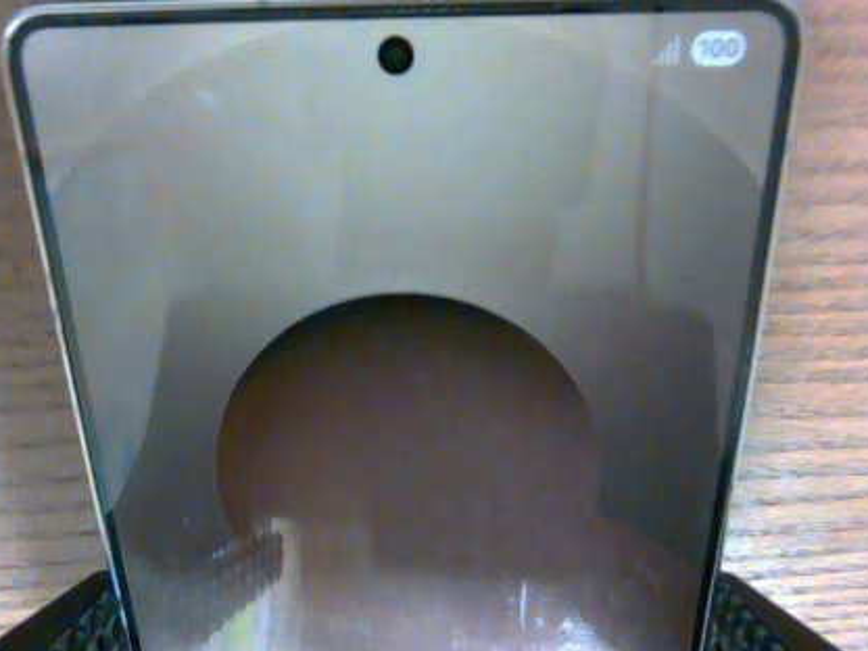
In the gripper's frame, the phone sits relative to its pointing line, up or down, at six centimetres up.
